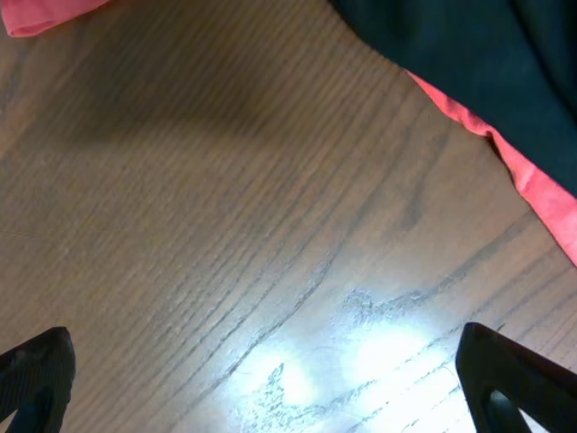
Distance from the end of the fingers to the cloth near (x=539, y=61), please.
7.4in away.
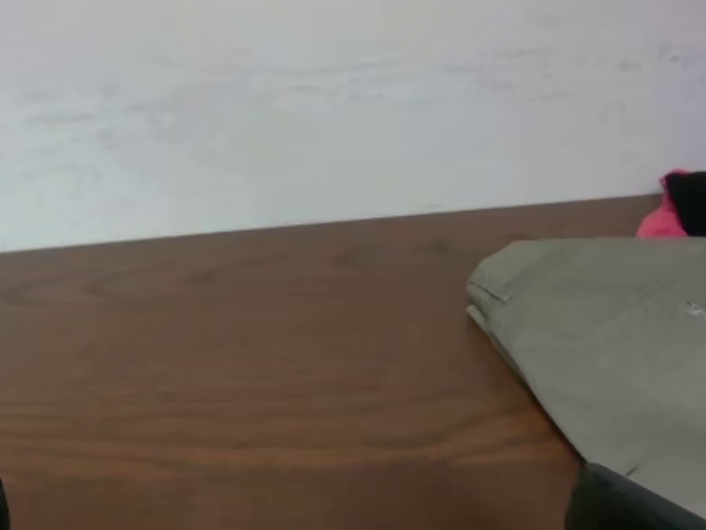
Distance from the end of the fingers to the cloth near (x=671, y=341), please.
12.5in away.
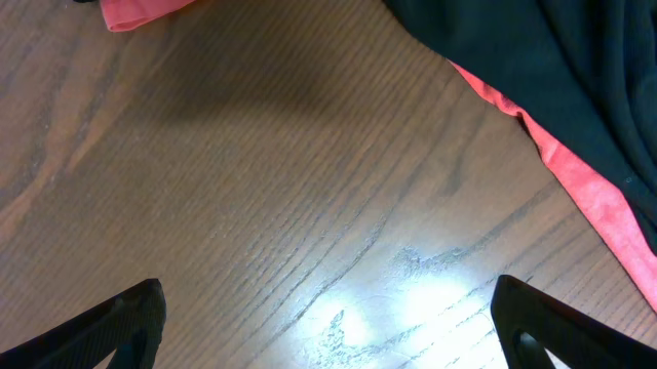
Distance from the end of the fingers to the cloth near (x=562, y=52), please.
7.4in away.
